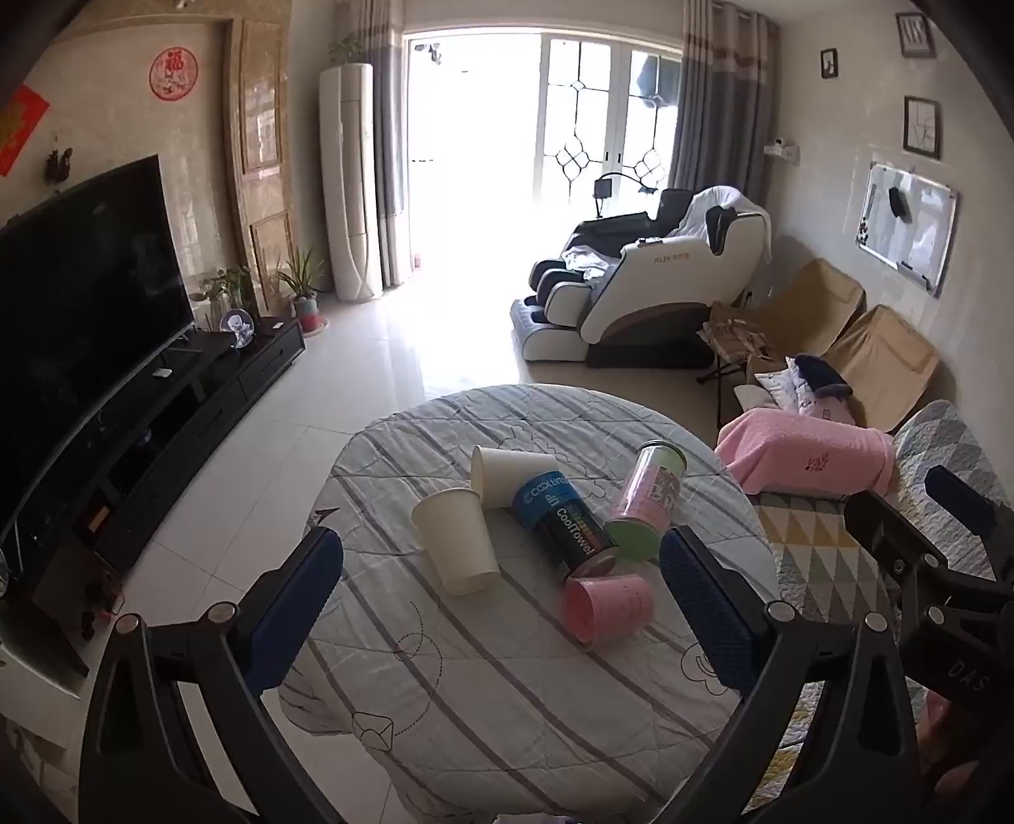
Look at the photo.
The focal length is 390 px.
If the picture were gradually cropped from its right side, which of the white paper cup located at (449,519) or the small pink cup located at (603,610) would survive longer?
the white paper cup

If you walked around to the far side and faced the camera, would the small pink cup located at (603,610) be on your right or left relative to the white paper cup located at (449,519)?
left

